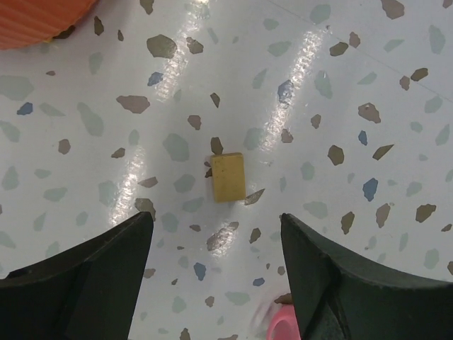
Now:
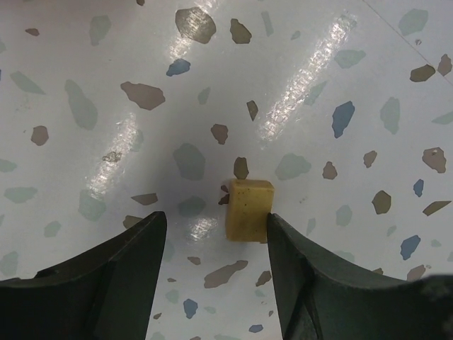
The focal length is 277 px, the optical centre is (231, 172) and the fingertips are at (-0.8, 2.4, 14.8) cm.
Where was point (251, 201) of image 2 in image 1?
[227, 168]
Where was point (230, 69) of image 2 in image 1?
[192, 73]
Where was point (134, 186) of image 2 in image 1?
[139, 174]
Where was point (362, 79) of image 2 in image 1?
[293, 62]
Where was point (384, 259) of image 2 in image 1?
[353, 203]
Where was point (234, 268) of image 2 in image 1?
[229, 229]
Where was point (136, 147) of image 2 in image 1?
[135, 143]
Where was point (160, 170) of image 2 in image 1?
[155, 158]
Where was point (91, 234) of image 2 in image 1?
[112, 218]
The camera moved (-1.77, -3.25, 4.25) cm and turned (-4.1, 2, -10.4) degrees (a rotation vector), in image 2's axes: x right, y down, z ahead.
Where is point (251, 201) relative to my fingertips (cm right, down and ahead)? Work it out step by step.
Match in image 1: (227, 168)
Lens distortion: small
Corrected for the turn = (227, 168) rotated by (4.1, -2, 10.4) degrees = (220, 147)
Shift in y = 147 - 201 = -54 px
Pixels from centre = 147 - 172 = -25 px
Depth = (focal length × move down - pixels from centre × move ahead) / shift = (277 × (-3.25) - (-25) × 4.25) / (-54) = (-900.25 - (-106.25)) / (-54) = -794 / (-54) = 14.7 cm
Right of the camera = (x - centre x) × depth / focal length = (251 - 231) × 14.7 / 277 = 1.1 cm
Down from the camera = (y - centre y) × depth / focal length = (201 - 172) × 14.7 / 277 = 1.5 cm
Offset = (right, down, depth) - fingertips = (1.1, 1.5, 14.7) - (-0.8, 2.4, 14.8) = (1.9, -0.9, -0.1) cm
Is that point where the fingertips would close? maybe
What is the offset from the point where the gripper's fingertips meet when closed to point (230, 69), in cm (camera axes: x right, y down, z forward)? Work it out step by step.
Match in image 1: (192, 73)
Lens distortion: small
Corrected for the turn = (192, 73) rotated by (4.1, -2, 10.4) degrees = (202, 43)
Shift in x = 202 - 230 = -28 px
Pixels from centre = 202 - 231 = -29 px
Depth = (focal length × move right - pixels from centre × move ahead) / shift = (277 × (-1.77) - (-29) × 4.25) / (-28) = (-490.29 - (-123.25)) / (-28) = -367.04 / (-28) = 13.1 cm
Right of the camera = (x - centre x) × depth / focal length = (230 - 231) × 13.1 / 277 = 0.0 cm
Down from the camera = (y - centre y) × depth / focal length = (69 - 172) × 13.1 / 277 = -4.9 cm
Offset = (right, down, depth) - fingertips = (0.0, -4.9, 13.1) - (-0.8, 2.4, 14.8) = (0.8, -7.3, -1.7) cm
Is that point where the fingertips would close? no
